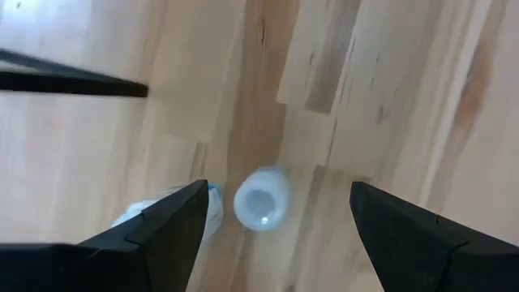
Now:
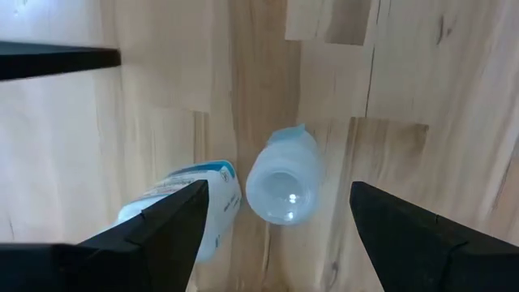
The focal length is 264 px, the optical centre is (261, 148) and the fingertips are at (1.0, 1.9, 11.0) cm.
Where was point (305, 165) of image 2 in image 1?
[280, 190]
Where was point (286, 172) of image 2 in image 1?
[267, 191]
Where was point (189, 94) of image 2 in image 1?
[196, 128]
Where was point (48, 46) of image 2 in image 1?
[85, 72]
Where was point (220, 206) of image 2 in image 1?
[210, 215]
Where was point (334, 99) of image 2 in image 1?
[306, 149]
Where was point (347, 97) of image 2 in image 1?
[315, 150]
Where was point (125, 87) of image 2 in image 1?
[145, 115]
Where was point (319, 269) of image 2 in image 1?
[278, 291]
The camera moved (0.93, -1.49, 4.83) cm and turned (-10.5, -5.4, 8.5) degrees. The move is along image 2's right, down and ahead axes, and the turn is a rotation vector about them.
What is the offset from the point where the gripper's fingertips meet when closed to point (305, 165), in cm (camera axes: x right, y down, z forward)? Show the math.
Match in image 1: (280, 190)
Lens distortion: small
Without the rotation = (280, 190) rotated by (10.5, 5.4, -8.5) degrees = (307, 137)
Shift in y = 137 - 165 = -28 px
Pixels from centre = 137 - 148 = -11 px
Depth = (focal length · move down - pixels from centre · move ahead) / shift = (264 · (-1.49) - (-11) · 4.83) / (-28) = (-393.36 - (-53.13)) / (-28) = -340.23 / (-28) = 12.2 cm
Right of the camera = (x - centre x) · depth / focal length = (305 - 261) · 12.2 / 264 = 2.0 cm
Down from the camera = (y - centre y) · depth / focal length = (165 - 148) · 12.2 / 264 = 0.8 cm
Offset = (right, down, depth) - fingertips = (2.0, 0.8, 12.2) - (1.0, 1.9, 11.0) = (1.0, -1.1, 1.2) cm
Is that point where the fingertips would close? maybe
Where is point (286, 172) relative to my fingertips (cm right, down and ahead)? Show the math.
Match in image 1: (267, 191)
Lens distortion: small
Without the rotation = (267, 191) rotated by (10.5, 5.4, -8.5) degrees = (294, 139)
Shift in y = 139 - 172 = -33 px
Pixels from centre = 139 - 148 = -9 px
Depth = (focal length · move down - pixels from centre · move ahead) / shift = (264 · (-1.49) - (-9) · 4.83) / (-33) = (-393.36 - (-43.47)) / (-33) = -349.89 / (-33) = 10.6 cm
Right of the camera = (x - centre x) · depth / focal length = (286 - 261) · 10.6 / 264 = 1.0 cm
Down from the camera = (y - centre y) · depth / focal length = (172 - 148) · 10.6 / 264 = 1.0 cm
Offset = (right, down, depth) - fingertips = (1.0, 1.0, 10.6) - (1.0, 1.9, 11.0) = (0.0, -0.9, -0.4) cm
Is that point where the fingertips would close? yes
